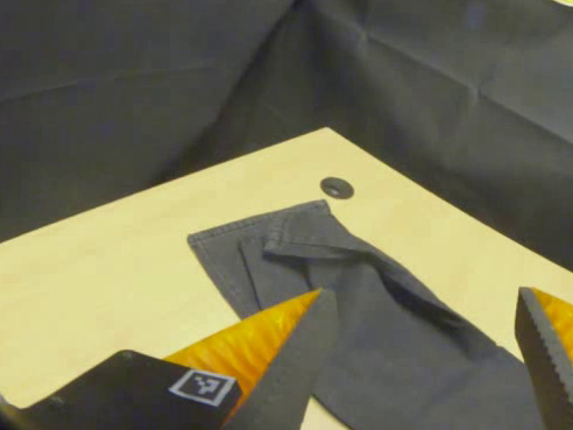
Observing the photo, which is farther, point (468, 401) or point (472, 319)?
point (472, 319)

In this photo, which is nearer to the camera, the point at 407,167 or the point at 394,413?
the point at 394,413

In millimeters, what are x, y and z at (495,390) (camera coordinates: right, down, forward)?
(200, 239, 330)

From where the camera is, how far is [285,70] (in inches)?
45.93

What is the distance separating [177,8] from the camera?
2.782ft

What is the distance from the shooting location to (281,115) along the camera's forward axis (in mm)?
1241

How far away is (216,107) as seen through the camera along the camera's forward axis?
1.239 metres

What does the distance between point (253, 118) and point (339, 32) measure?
0.520 meters

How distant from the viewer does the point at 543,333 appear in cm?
9.2

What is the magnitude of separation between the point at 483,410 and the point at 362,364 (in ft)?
0.464

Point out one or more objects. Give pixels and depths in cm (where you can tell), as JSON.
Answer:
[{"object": "dark grey jeans", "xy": [397, 368], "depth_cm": 35.9}, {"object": "pale wooden bench", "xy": [71, 286]}]

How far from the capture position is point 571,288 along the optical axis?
1.648 feet

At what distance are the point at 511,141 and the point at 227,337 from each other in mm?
770

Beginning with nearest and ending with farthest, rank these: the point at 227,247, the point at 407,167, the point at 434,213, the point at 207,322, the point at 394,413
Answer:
the point at 394,413
the point at 207,322
the point at 227,247
the point at 434,213
the point at 407,167

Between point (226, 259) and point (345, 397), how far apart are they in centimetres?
23.4

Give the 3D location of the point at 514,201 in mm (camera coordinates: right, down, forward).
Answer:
(491, -20, 703)

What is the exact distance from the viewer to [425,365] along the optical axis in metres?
0.363

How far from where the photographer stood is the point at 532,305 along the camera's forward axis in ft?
0.360
